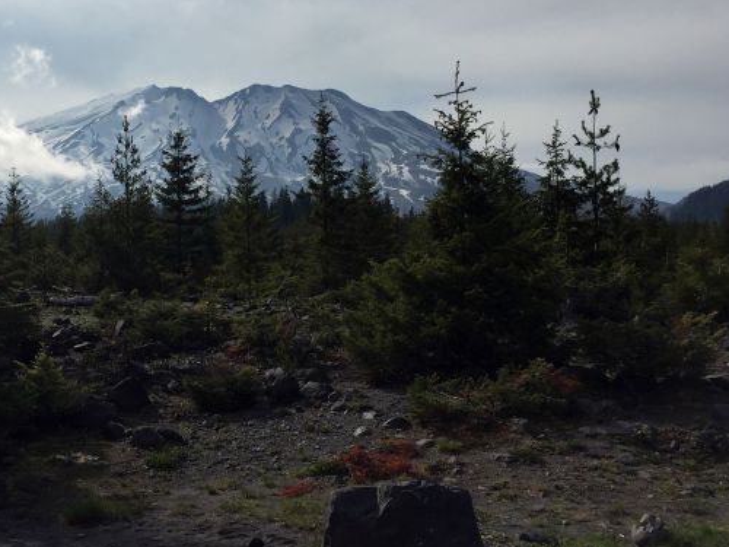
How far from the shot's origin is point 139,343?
64.6 ft

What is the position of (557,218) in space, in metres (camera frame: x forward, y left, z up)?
(24.19, -5.14, 1.51)

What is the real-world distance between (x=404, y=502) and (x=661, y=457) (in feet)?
22.5

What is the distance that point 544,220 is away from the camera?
23817mm

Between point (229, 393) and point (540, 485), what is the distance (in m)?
6.43

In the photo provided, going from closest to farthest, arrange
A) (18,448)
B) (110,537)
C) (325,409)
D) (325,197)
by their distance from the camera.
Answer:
(110,537), (18,448), (325,409), (325,197)

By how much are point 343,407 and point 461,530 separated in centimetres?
838

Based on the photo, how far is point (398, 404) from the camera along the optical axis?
52.0ft

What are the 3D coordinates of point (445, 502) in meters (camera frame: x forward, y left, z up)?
(7.57, -0.66, -1.91)

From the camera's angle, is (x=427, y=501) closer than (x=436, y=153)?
Yes

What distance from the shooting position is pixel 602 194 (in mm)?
23197

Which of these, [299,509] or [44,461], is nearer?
[299,509]

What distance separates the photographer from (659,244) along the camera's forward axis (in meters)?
35.1

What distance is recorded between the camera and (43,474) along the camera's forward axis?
12046 millimetres

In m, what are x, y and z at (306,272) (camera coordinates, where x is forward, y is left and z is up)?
(30.44, 2.03, 0.05)

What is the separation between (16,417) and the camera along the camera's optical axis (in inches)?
533

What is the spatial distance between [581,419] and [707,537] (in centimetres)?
578

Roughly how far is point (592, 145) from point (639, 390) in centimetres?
857

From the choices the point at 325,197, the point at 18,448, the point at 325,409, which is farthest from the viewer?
the point at 325,197

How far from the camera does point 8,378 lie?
13.9 metres

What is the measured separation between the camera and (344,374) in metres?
18.4

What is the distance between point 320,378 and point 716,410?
715 cm

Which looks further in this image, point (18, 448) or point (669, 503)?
point (18, 448)
